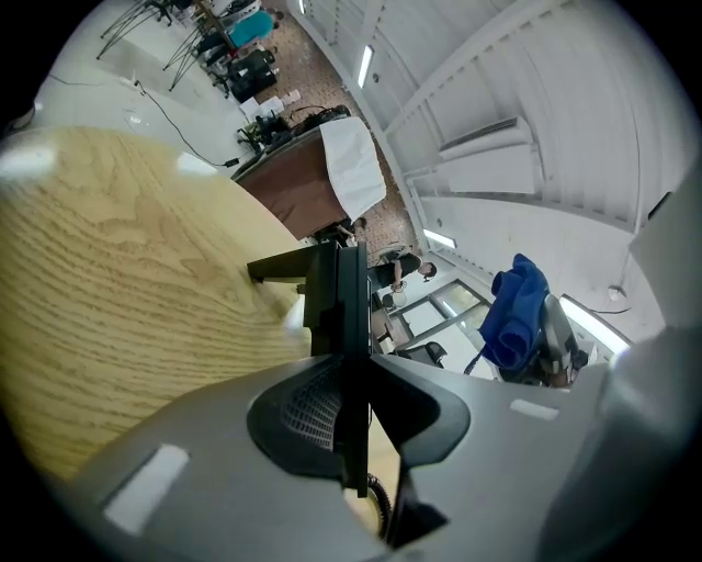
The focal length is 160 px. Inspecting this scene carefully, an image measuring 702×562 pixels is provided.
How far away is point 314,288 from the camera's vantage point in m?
0.120

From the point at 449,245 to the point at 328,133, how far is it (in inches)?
127.81

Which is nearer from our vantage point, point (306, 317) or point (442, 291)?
point (306, 317)

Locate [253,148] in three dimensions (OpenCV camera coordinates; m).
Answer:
(-1.704, -2.166, 2.173)

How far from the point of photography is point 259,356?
119 mm

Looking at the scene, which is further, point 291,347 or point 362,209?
point 362,209

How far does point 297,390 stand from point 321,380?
0.021 metres

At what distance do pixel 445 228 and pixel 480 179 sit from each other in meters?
2.063

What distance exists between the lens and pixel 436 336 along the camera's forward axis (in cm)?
287.0

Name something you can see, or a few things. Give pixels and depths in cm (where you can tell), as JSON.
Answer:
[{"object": "cloth", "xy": [516, 312]}, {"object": "telephone", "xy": [338, 319], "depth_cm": 10.9}, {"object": "table", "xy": [111, 319]}]

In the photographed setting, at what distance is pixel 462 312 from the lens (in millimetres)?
2946

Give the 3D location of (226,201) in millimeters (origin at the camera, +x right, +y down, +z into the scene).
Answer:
(-146, -85, 154)

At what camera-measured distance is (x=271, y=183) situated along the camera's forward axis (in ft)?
2.047

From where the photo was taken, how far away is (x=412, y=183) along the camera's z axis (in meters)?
3.653

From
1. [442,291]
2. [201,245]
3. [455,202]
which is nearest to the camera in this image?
[201,245]

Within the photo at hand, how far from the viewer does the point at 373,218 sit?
420.8cm

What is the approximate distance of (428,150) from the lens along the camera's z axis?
261.4 centimetres

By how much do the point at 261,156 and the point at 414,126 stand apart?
3.043 meters
